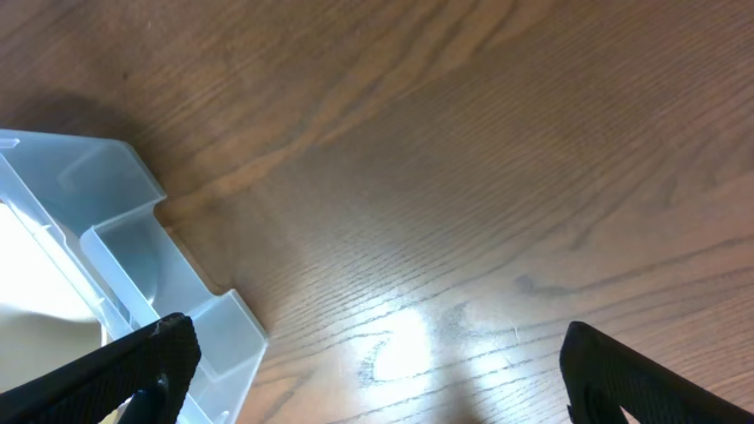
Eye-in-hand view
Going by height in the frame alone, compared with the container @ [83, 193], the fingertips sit lower.
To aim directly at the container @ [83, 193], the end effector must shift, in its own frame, down.
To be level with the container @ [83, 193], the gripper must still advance 18.3 cm.
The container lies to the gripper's left.
